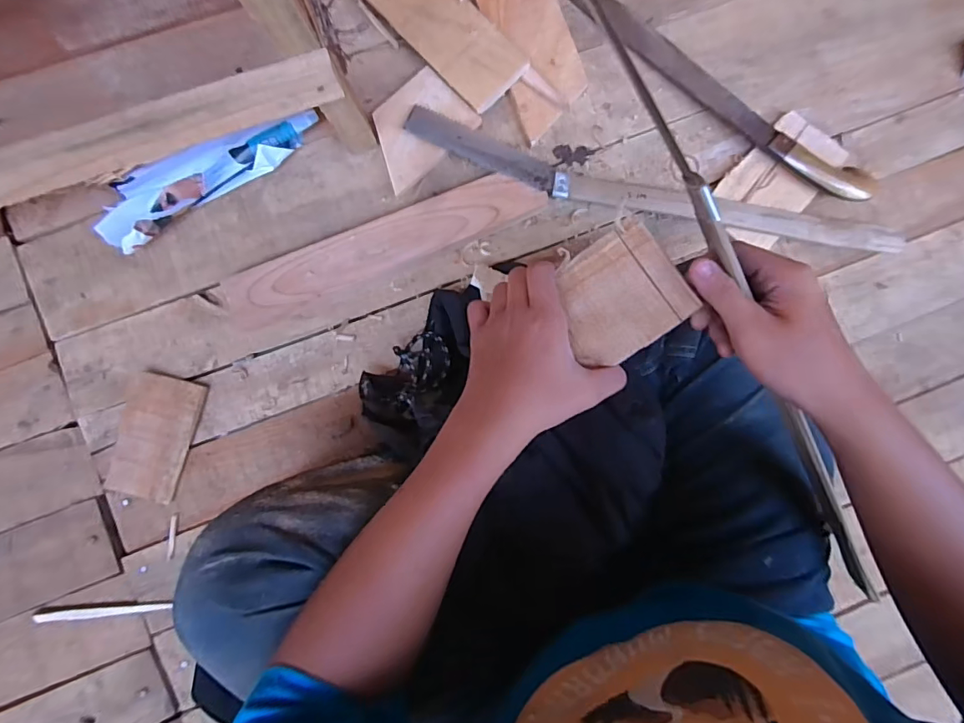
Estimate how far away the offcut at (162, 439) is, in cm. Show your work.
Endpoints: (173, 376), (136, 498)
Real size ≈ 14.3 cm
Apparent size = √((173 - 136)² + (498 - 376)²) = 127 px
Focal length ≈ 490 px
Distance = focal length · real size / apparent size = 490 · 14.3 / 127 = 55.2 cm
